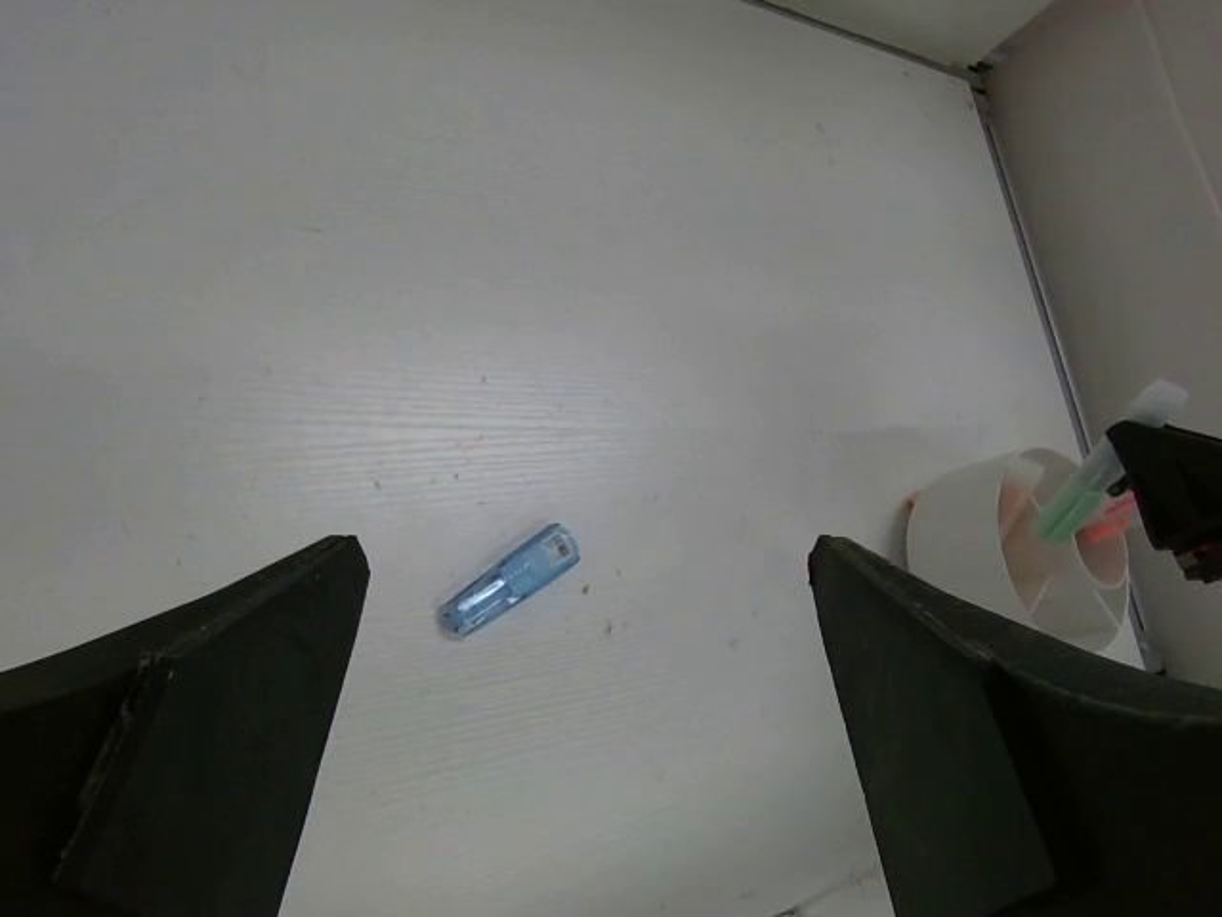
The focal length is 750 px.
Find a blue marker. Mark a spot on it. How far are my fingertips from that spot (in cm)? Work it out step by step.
Where the fingertips would meet: pixel (586, 550), depth ~ 14.9 cm
Blue marker: pixel (537, 562), depth ~ 41.0 cm
Ahead = object depth - fingertip depth = 41.0 - 14.9 = 26.1 cm
Right of the fingertips ~ -3.7 cm
Down from the fingertips ~ 3.5 cm
Total distance = sqrt(ahead**2 + right**2 + down**2) = sqrt(26.1**2 + (-3.7)**2 + 3.5**2) = 26.6 cm
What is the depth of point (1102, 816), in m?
0.062
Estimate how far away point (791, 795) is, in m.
0.467
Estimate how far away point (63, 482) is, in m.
0.325
